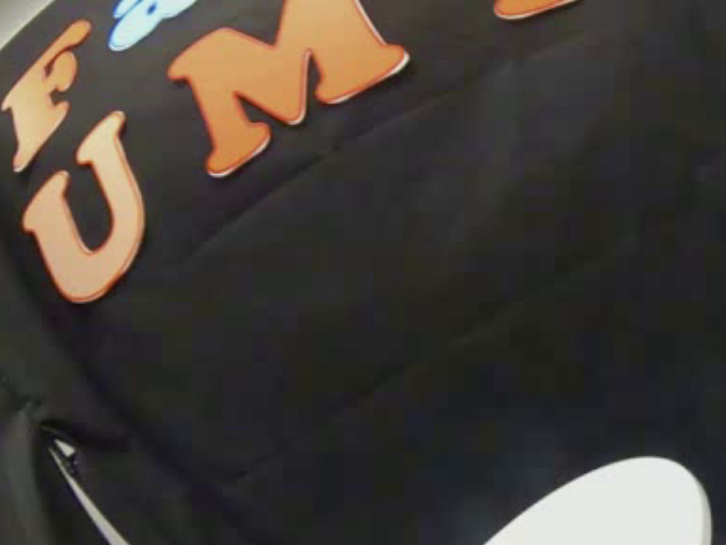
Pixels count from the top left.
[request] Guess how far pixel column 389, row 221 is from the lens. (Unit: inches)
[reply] 41.3 in
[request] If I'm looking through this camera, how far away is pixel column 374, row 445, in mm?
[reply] 1121 mm
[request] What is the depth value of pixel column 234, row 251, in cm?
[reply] 114.2 cm
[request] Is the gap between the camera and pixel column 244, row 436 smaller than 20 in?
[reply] no
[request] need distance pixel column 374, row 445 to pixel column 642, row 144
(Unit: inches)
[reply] 30.0 in
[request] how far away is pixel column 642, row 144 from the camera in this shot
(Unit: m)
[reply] 0.915 m
